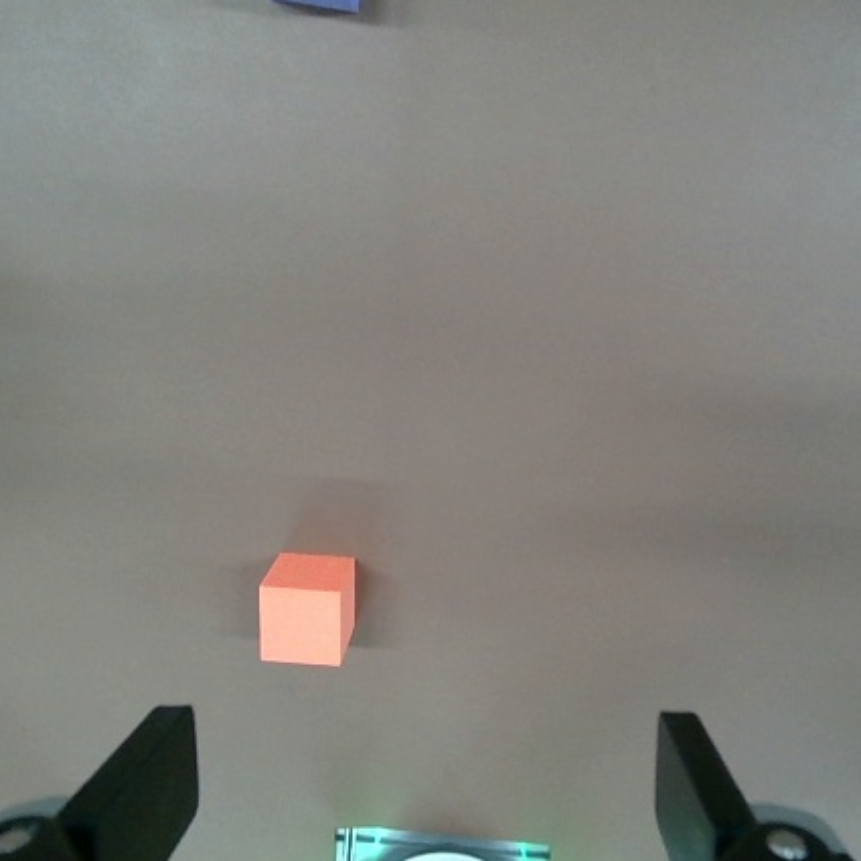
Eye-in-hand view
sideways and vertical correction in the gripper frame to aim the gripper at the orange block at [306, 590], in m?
It's 0.117 m to the left and 0.098 m down in the gripper's frame.
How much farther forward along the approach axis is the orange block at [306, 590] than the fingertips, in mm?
406 mm ahead.
